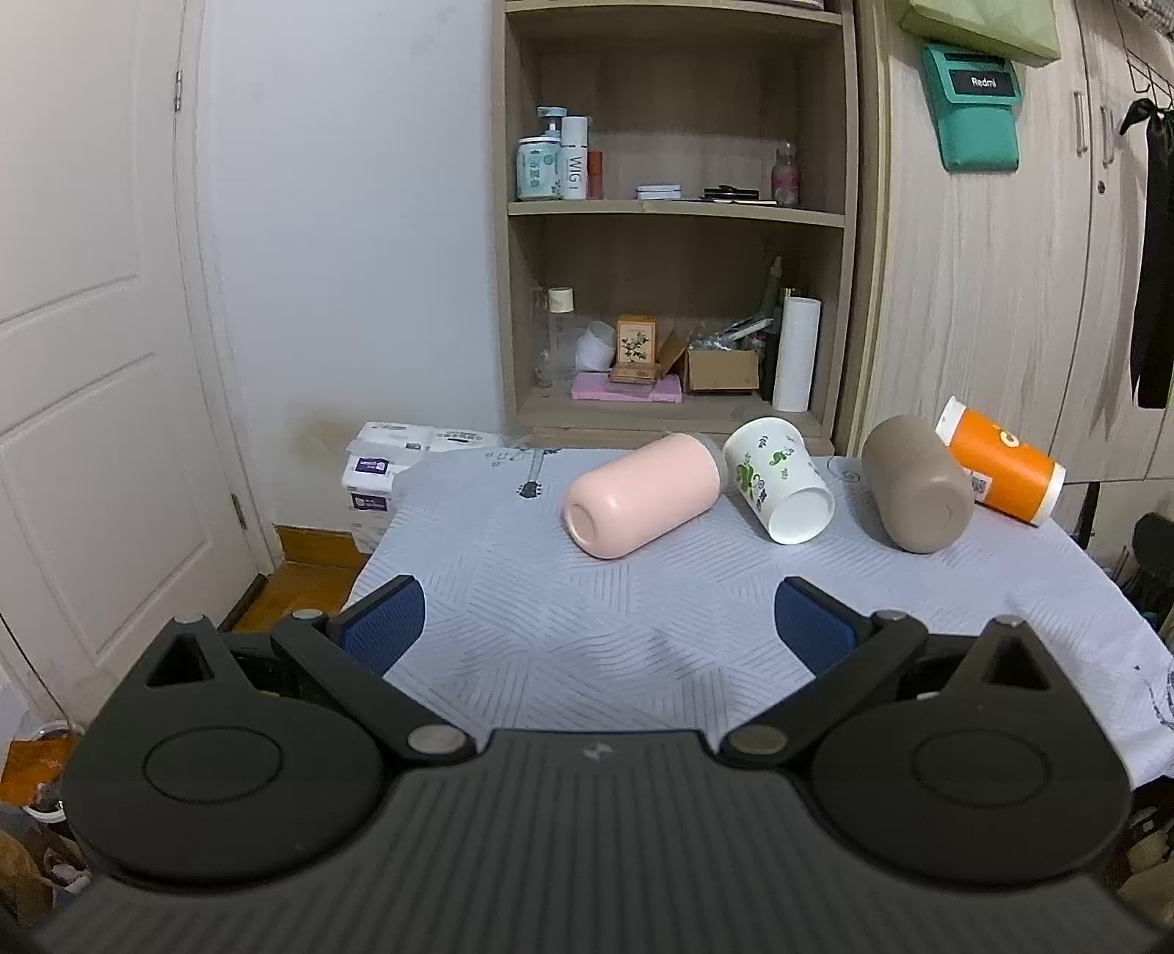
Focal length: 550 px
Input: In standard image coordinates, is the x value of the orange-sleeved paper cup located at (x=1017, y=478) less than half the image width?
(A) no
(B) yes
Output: (A)
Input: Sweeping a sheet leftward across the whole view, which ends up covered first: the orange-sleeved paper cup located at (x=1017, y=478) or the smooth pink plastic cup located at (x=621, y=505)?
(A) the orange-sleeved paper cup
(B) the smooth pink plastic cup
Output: (A)
